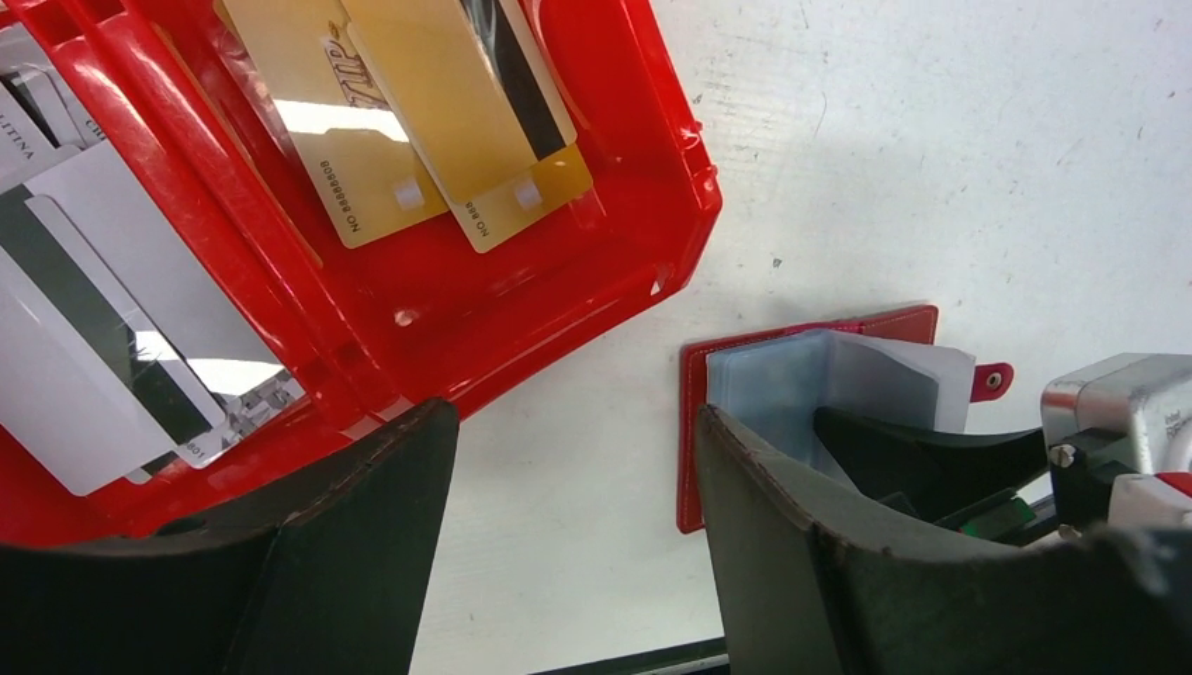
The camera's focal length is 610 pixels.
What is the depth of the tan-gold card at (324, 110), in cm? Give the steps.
Real size ≈ 3.2 cm
Endpoints: (288, 130), (376, 82)
Size in the image = √((376 − 288)² + (130 − 82)²) = 100 px
Depth = focal length × real size / size in the image = 610 × 3.2 / 100 = 19.5 cm
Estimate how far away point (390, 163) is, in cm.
20.8
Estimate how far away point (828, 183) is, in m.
0.291
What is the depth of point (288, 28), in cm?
18.8
